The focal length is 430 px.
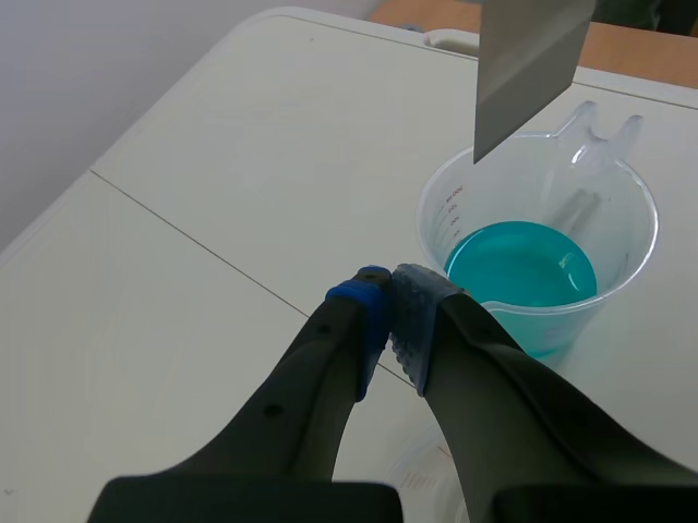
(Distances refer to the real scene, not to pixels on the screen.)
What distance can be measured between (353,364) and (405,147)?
0.266 m

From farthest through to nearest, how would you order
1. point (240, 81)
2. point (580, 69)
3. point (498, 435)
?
point (240, 81), point (580, 69), point (498, 435)

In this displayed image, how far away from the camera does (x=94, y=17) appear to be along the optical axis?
18.66 inches

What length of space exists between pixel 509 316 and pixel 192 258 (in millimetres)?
254

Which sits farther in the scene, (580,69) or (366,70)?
(366,70)

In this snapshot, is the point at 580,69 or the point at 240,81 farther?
the point at 240,81

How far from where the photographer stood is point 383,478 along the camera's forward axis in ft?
0.745

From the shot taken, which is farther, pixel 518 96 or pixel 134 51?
pixel 134 51

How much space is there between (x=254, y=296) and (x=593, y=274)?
0.214m

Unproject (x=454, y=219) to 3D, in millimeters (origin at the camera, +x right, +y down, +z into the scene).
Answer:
(56, -28, 237)

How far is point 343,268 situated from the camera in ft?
0.979

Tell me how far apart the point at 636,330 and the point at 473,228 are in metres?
0.103

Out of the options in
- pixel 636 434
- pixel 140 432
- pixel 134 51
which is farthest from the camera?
pixel 134 51

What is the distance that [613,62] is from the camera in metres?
0.605

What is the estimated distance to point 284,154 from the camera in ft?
1.209

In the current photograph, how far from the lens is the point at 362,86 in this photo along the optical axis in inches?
15.12

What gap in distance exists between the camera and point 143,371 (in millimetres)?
299

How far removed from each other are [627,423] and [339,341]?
7.62 inches

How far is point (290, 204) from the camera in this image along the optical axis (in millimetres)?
339

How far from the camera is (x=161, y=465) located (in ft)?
0.861

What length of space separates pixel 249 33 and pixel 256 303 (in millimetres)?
339

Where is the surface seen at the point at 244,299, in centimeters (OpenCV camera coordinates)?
(-7.7, 2.1, 30.7)

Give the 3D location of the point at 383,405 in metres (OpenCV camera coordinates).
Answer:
(0.017, 0.078, 0.245)
